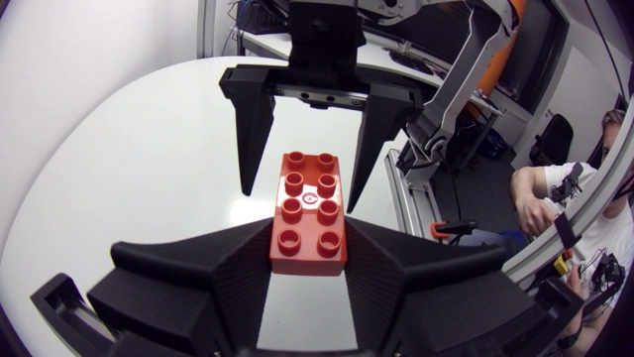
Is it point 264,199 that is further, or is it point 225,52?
point 225,52

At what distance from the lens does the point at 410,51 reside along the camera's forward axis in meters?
1.667

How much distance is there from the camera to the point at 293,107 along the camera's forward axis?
0.606 metres

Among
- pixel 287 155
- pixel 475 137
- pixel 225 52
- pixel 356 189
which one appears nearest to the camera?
pixel 287 155

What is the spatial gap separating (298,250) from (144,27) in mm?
982

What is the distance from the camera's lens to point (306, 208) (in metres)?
0.104

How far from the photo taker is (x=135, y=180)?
1.111 feet

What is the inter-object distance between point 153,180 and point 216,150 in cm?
14.7

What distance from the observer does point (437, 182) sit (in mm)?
1590

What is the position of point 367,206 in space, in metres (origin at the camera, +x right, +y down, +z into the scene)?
(0.112, 0.084, 0.403)

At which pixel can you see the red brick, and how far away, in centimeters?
[309, 214], 10.1 centimeters

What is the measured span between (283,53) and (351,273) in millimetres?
1033

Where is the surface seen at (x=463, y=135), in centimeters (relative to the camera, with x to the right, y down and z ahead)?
(140.2, -23.2, 165.5)

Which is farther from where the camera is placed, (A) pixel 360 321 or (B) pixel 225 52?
(B) pixel 225 52

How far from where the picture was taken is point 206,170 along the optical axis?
39.6 centimetres

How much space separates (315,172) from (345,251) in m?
0.047

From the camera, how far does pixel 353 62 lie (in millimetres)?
149

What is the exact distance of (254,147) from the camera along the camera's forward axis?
6.00 inches
